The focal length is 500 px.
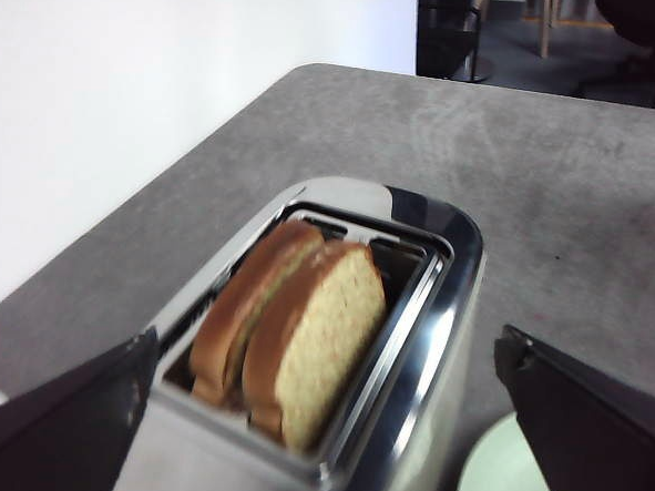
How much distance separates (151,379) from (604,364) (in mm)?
428

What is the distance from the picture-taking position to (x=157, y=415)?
0.789ft

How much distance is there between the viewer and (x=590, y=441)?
0.311 ft

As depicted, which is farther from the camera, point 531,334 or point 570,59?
point 570,59

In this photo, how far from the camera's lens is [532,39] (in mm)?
2763

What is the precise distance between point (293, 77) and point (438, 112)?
29.2cm

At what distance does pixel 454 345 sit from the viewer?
0.263 meters

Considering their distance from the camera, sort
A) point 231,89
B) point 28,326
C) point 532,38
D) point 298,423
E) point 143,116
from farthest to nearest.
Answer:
point 532,38
point 231,89
point 143,116
point 28,326
point 298,423

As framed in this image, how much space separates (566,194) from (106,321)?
0.541m

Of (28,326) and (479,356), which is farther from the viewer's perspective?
(28,326)

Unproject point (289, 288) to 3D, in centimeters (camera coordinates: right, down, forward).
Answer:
(-1.8, 2.0, 23.4)

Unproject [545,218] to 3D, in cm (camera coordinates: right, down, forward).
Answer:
(25.0, -3.1, 57.8)

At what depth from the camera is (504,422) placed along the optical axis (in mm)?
383

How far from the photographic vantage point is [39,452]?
3.34 inches

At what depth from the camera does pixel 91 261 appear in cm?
59.4

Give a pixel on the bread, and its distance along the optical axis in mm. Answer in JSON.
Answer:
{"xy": [319, 347], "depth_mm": 234}

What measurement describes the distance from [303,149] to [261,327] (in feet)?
1.760

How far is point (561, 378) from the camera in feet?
0.338
